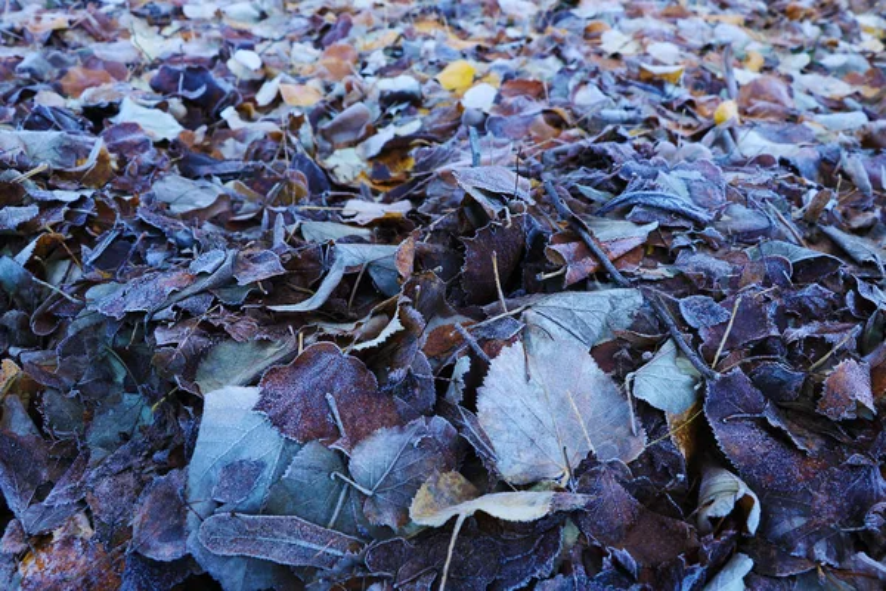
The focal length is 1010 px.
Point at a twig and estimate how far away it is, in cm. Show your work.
Position in the image: (626, 282)
Endpoints: (545, 180), (715, 378)
Span in pixels = sqrt((715 - 545)^2 + (378 - 180)^2) = 261 px
Physical span: about 13.6 cm
Distance from the camera = focal length * physical span / span in pixels = 1010 * 13.6 / 261 = 52.6 cm
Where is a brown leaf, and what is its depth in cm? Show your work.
Position in the image: (325, 398)
Endpoints: (260, 384), (396, 411)
Span in pixels = sqrt((396 - 260)^2 + (411 - 384)^2) = 139 px
Physical span: about 6.2 cm
Distance from the camera = focal length * physical span / span in pixels = 1010 * 6.2 / 139 = 45.1 cm
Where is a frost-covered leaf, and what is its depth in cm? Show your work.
Position in the image: (493, 504)
Endpoints: (412, 501), (584, 503)
Span in pixels = sqrt((584 - 412)^2 + (503 - 501)^2) = 172 px
Physical span: about 7.1 cm
Distance from the camera = focal length * physical span / span in pixels = 1010 * 7.1 / 172 = 41.7 cm
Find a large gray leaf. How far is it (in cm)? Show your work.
Position in the image: (553, 410)
Endpoints: (485, 380), (641, 451)
Span in pixels = sqrt((641 - 485)^2 + (451 - 380)^2) = 171 px
Physical span: about 7.7 cm
Distance from the camera = focal length * physical span / span in pixels = 1010 * 7.7 / 171 = 45.5 cm
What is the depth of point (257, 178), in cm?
68.6
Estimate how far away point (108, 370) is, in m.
0.518
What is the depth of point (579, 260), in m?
0.513
